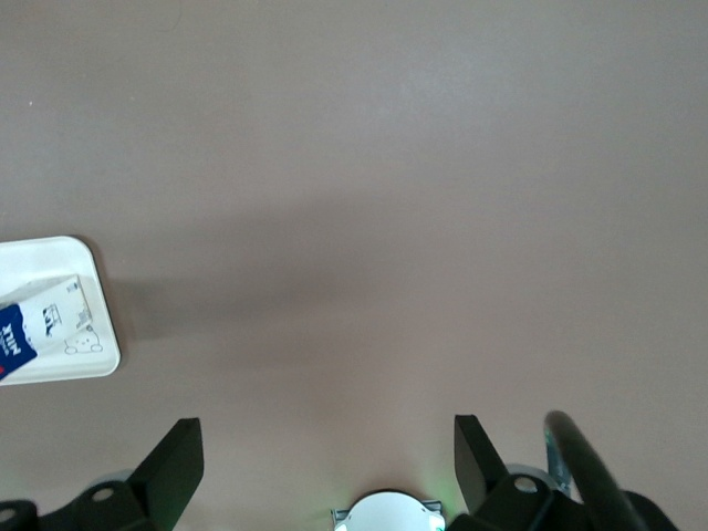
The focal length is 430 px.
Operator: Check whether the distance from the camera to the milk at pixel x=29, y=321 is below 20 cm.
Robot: Nope
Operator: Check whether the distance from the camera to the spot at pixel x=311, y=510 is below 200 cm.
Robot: Yep
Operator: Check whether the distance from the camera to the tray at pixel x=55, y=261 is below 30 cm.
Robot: Nope
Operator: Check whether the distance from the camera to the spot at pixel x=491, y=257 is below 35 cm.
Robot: Nope
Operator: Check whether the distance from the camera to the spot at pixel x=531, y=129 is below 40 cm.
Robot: Nope
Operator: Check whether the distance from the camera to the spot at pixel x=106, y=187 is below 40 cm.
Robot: Nope
